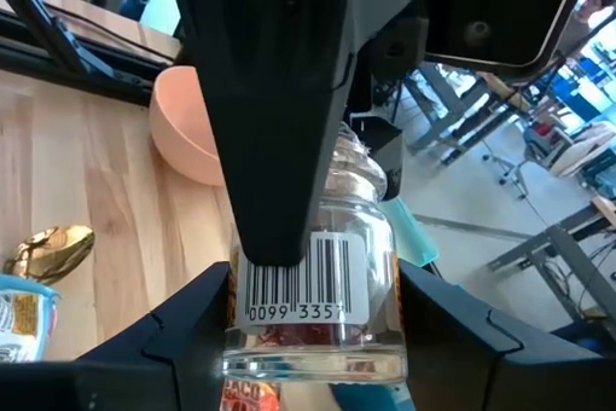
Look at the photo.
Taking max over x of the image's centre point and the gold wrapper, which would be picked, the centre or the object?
the centre
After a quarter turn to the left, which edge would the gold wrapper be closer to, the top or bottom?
bottom
